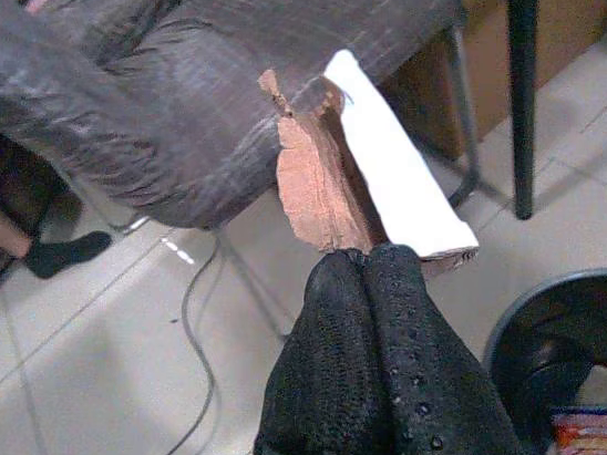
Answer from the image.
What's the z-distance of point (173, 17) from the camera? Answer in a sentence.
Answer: It's roughly 708 millimetres from the lens.
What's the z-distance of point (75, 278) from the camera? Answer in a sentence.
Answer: It's roughly 1085 millimetres from the lens.
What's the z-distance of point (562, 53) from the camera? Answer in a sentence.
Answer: It's roughly 838 millimetres from the lens.
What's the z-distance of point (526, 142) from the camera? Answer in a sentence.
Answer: It's roughly 612 millimetres from the lens.
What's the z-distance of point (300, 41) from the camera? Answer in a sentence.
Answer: It's roughly 537 millimetres from the lens.
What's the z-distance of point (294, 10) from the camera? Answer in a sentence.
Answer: It's roughly 575 millimetres from the lens.
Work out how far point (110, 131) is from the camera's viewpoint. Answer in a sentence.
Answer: That's 427 millimetres.
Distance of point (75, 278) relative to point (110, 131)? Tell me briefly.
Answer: Approximately 780 millimetres.
